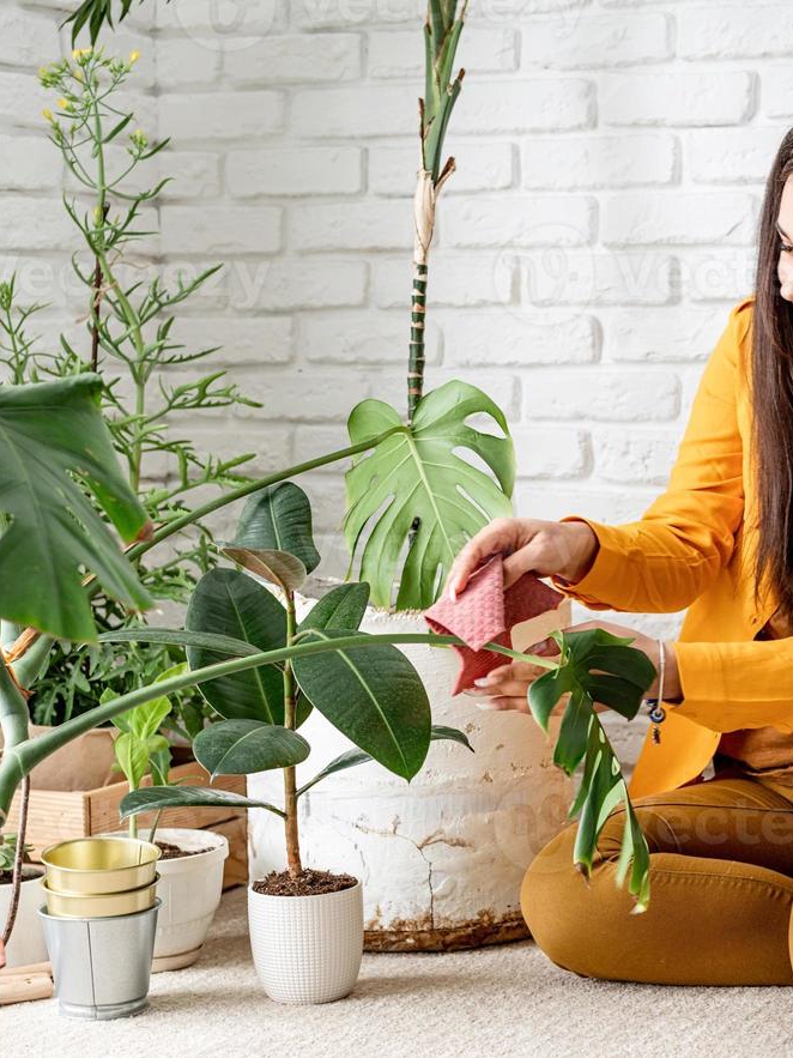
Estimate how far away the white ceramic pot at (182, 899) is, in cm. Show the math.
Edge pixels: (167, 827), (176, 969)
Physical span ~ 19.8 cm
Apparent span = sqrt((176 - 167)**2 + (969 - 827)**2) = 142 px
Focal length ~ 1610 px
Distance = focal length * physical span / apparent span = 1610 * 19.8 / 142 = 224.5 cm
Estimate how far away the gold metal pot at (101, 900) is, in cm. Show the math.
Edge pixels: (45, 903), (158, 898)
Physical span ~ 14.2 cm
Apparent span = sqrt((158 - 45)**2 + (903 - 898)**2) = 113 px
Distance = focal length * physical span / apparent span = 1610 * 14.2 / 113 = 202.3 cm
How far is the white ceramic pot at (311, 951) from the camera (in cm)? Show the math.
Edge pixels: (305, 895), (305, 1005)
Physical span ~ 14.4 cm
Apparent span = 1005 - 895 = 110 px
Distance = focal length * physical span / apparent span = 1610 * 14.4 / 110 = 210.8 cm
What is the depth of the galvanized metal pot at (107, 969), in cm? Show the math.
Edge pixels: (42, 915), (158, 915)
Physical span ~ 14.7 cm
Apparent span = 158 - 42 = 116 px
Distance = focal length * physical span / apparent span = 1610 * 14.7 / 116 = 204.0 cm
